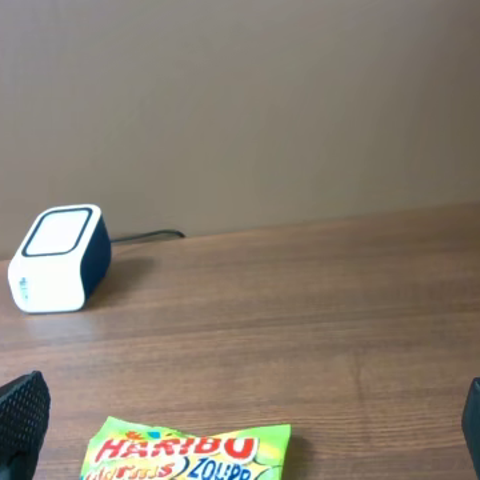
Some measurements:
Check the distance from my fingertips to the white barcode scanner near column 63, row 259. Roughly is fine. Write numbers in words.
four hundred forty-two millimetres

